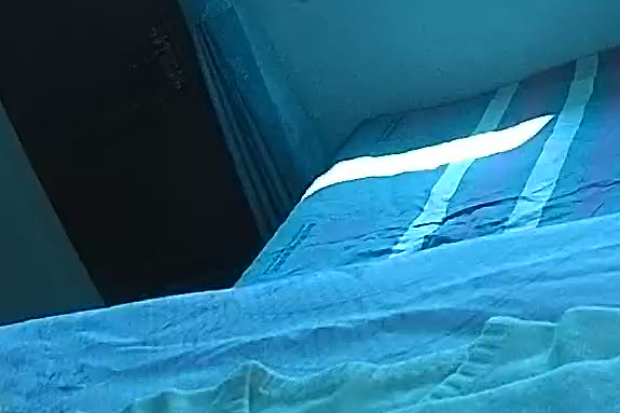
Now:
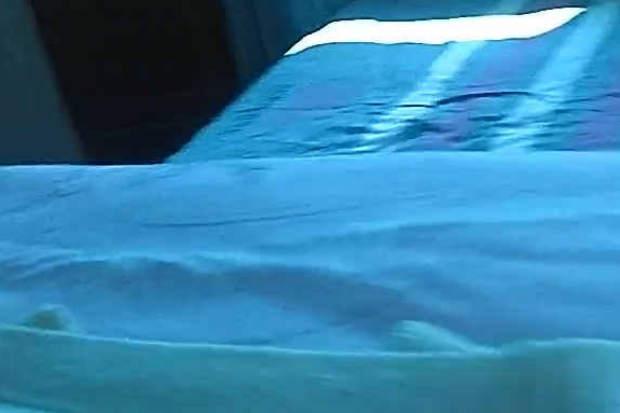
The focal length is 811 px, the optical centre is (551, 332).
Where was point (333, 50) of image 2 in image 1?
[342, 188]
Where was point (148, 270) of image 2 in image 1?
[307, 335]
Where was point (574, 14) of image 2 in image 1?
[545, 121]
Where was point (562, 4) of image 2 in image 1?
[534, 115]
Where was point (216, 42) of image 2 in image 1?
[227, 198]
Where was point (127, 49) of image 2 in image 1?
[144, 215]
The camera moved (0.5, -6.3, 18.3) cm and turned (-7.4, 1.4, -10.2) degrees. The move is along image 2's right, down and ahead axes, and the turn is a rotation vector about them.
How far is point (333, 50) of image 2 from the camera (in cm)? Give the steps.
Match in image 1: (342, 188)
Lens distortion: too large to triangulate
Depth by eye ≈ 139.3 cm
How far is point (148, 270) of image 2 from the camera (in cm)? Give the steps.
Match in image 1: (307, 335)
Lens distortion: too large to triangulate
Depth by eye ≈ 29.5 cm
